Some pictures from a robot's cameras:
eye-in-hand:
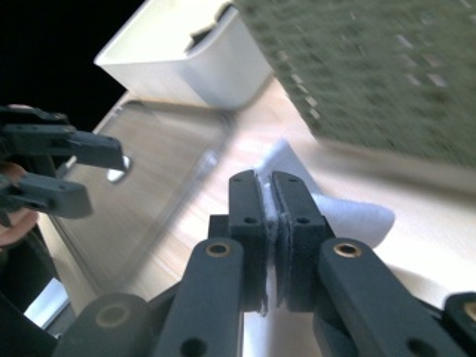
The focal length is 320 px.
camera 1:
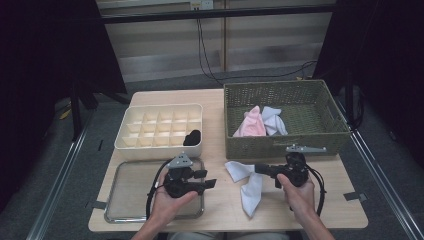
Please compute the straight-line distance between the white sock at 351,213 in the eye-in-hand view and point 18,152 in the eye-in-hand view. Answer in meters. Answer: Approx. 0.229 meters
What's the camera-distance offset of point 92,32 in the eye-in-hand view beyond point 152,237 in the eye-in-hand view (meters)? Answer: Approx. 0.921 meters
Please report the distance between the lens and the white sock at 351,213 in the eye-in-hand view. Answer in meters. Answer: Approx. 0.125 meters
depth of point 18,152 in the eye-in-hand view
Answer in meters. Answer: Approx. 0.228 meters
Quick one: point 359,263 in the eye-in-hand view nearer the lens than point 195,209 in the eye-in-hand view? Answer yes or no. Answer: Yes
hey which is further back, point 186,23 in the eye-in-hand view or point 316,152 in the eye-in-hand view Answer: Point 186,23 in the eye-in-hand view
